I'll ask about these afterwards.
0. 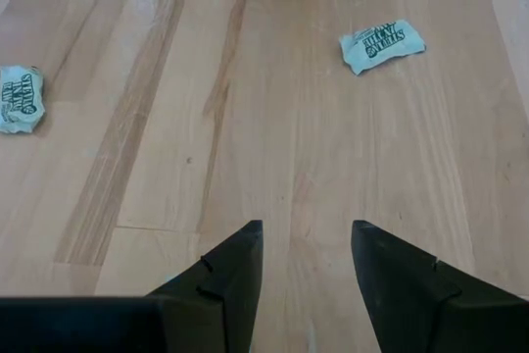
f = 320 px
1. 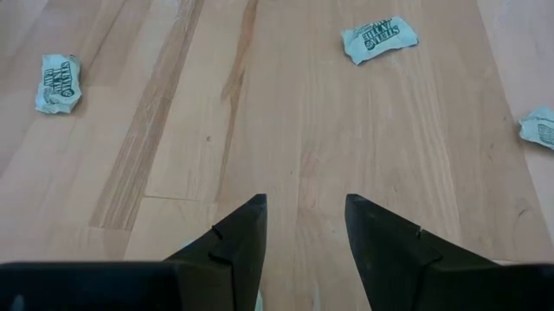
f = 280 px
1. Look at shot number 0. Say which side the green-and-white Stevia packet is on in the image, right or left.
Left.
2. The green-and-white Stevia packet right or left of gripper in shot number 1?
Left.
